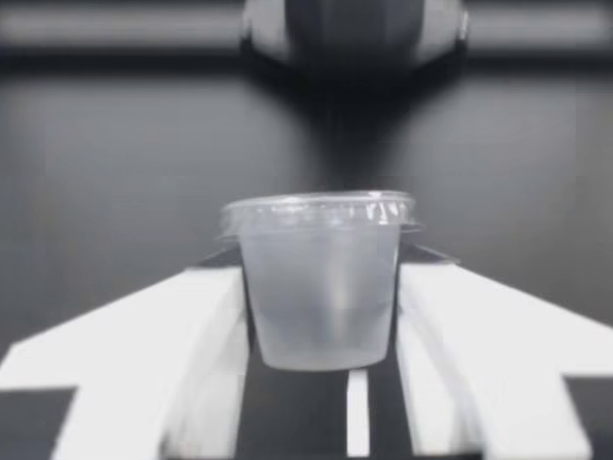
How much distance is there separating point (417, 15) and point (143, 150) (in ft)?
0.79

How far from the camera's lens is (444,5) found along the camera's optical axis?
56.7 cm

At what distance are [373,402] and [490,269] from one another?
11.0 centimetres

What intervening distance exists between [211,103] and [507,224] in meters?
0.25

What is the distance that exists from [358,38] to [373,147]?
0.341 feet

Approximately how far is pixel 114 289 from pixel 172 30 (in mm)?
325

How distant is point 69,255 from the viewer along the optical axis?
0.39m

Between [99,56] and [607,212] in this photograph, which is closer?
[607,212]

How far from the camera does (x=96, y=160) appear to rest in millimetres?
457

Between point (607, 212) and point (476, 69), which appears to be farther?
point (476, 69)

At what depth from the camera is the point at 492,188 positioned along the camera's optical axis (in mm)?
425

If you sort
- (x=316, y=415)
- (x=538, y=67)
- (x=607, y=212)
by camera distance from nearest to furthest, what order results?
(x=316, y=415)
(x=607, y=212)
(x=538, y=67)

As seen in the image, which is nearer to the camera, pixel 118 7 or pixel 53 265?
pixel 53 265

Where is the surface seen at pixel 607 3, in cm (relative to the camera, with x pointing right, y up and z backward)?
(29.5, 22.2, -63.3)

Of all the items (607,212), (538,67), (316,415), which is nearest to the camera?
(316,415)

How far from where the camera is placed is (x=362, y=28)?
510mm

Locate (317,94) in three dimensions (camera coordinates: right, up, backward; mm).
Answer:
(9, 108, -527)

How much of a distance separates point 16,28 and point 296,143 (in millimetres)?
330

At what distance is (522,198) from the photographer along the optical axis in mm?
416

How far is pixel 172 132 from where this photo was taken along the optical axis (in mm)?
484

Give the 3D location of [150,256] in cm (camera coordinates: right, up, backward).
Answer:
(-8.9, -1.5, -38.3)

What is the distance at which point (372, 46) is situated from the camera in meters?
0.52

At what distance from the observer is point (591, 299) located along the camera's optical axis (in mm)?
344
